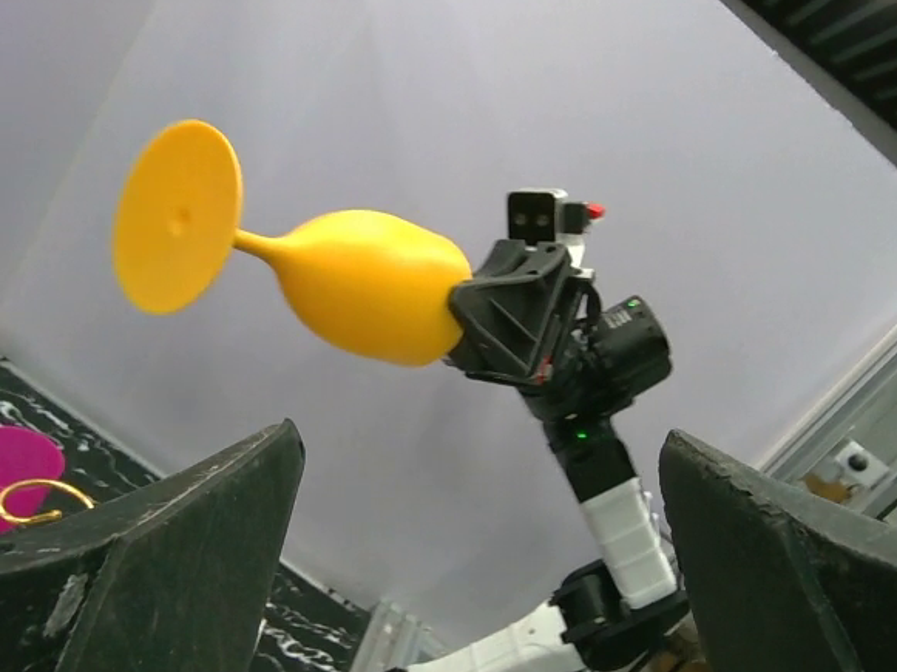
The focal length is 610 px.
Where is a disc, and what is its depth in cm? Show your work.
Pixel: (182, 193)
Edge pixels: (152, 313), (202, 123)
Span in pixels = sqrt((202 - 152)^2 + (313 - 123)^2) = 196 px
Physical span: about 7.3 cm
Depth = focal length * physical span / span in pixels = 610 * 7.3 / 196 = 22.7 cm
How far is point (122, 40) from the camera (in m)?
0.770
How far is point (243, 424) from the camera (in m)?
0.903
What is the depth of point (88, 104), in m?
0.798
